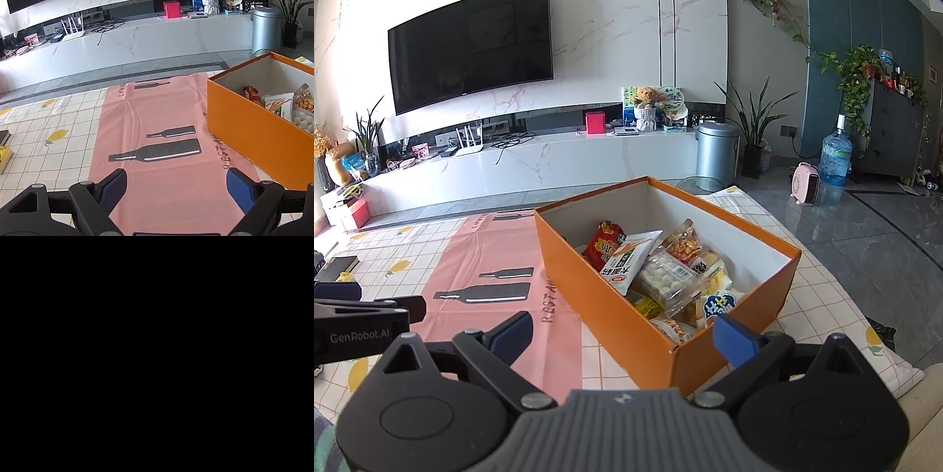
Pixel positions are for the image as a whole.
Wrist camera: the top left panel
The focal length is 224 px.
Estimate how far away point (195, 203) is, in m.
0.31
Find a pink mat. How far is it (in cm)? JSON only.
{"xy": [163, 128], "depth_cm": 45.1}
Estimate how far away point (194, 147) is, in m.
0.40
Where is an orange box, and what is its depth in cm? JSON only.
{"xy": [271, 137], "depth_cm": 29.7}
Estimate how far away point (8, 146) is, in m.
0.45
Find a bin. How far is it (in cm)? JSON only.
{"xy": [265, 30], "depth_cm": 148.3}
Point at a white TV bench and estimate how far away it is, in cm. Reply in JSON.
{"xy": [130, 47], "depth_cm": 164.2}
